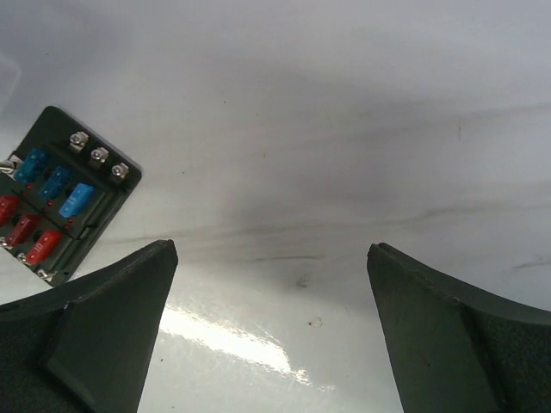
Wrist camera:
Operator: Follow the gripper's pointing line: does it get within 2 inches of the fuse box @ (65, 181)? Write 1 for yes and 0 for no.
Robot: 0
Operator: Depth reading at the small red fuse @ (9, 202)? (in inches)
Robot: 6.8 inches
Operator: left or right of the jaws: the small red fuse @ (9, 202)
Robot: Left
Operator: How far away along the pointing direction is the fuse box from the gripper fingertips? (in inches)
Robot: 1.7 inches
